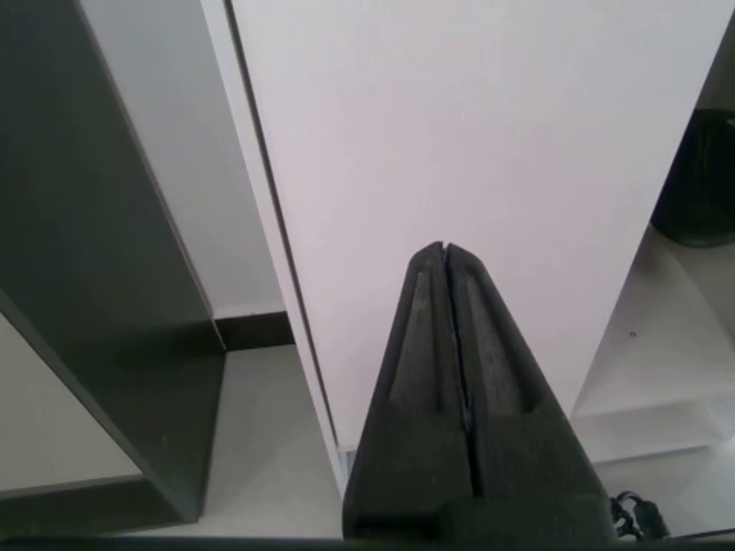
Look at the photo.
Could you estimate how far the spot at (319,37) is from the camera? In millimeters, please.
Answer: Close to 245 millimeters.
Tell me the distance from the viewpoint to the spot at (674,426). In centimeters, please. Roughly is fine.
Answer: Depth: 67 centimeters.
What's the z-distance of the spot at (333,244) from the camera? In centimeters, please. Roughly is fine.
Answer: Around 34 centimeters.
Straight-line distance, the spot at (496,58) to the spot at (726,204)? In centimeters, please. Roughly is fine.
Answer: 31 centimeters
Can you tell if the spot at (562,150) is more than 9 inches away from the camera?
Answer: Yep.
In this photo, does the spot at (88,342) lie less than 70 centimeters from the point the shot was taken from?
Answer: Yep.
